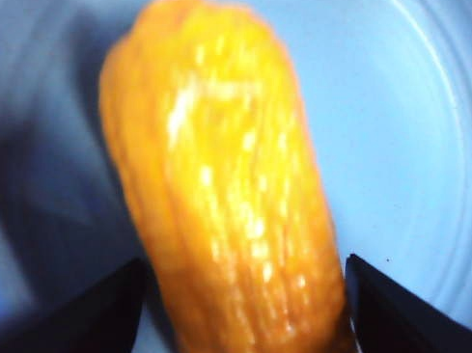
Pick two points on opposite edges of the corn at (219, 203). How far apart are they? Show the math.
Real size ≈ 4.3 cm
Opposite edges: (135, 225), (319, 178)
Size in the image = √((319 - 135)² + (225 - 178)²) = 190 px
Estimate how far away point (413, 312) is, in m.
0.089
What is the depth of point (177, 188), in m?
0.088
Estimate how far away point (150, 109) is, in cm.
8.7
